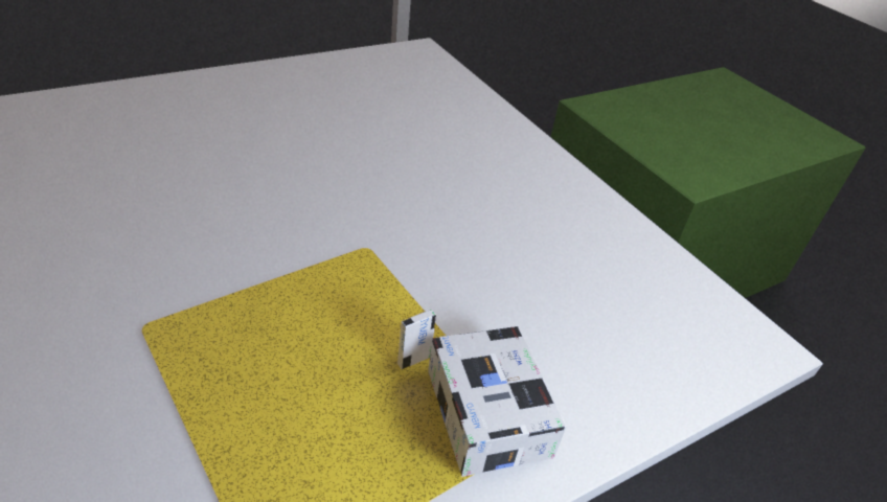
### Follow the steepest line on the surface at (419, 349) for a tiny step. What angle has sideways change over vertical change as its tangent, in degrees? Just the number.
0

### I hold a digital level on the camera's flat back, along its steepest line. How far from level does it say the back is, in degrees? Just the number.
50

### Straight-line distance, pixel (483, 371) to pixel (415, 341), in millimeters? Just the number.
91

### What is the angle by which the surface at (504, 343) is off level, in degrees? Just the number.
0

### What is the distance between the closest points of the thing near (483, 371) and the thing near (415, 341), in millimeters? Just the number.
16

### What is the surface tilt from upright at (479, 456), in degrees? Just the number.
0

